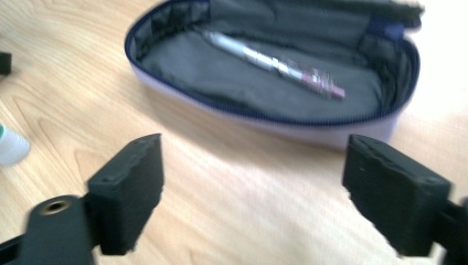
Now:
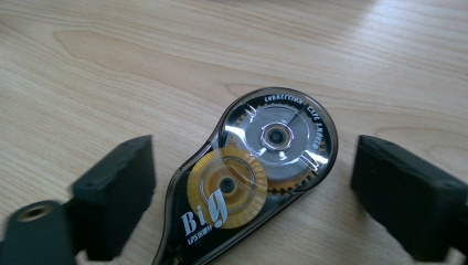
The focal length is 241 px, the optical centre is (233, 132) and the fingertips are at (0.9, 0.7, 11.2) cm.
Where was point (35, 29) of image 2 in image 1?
[63, 142]
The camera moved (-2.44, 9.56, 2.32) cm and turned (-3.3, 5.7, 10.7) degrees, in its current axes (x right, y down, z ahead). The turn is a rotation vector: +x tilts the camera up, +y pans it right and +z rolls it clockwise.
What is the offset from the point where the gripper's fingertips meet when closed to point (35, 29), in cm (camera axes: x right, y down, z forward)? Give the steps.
Match in image 1: (63, 142)
Lens distortion: small
With the camera's turn undone = (63, 142) rotated by (3.3, -5.7, -10.7) degrees = (29, 165)
Disparity in y = 165 - 29 = 136 px
Pixels from centre = 165 - 132 = 33 px
Depth = (focal length × move down - pixels from centre × move ahead) / disparity = (241 × 9.56 - 33 × 2.32) / 136 = (2303.96 - 76.56) / 136 = 2227.4 / 136 = 16.4 cm
Right of the camera = (x - centre x) × depth / focal length = (35 - 233) × 16.4 / 241 = -13.5 cm
Down from the camera = (y - centre y) × depth / focal length = (29 - 132) × 16.4 / 241 = -7.0 cm
Offset = (right, down, depth) - fingertips = (-13.5, -7.0, 16.4) - (0.9, 0.7, 11.2) = (-14.4, -7.7, 5.2) cm
Between the fingers? no
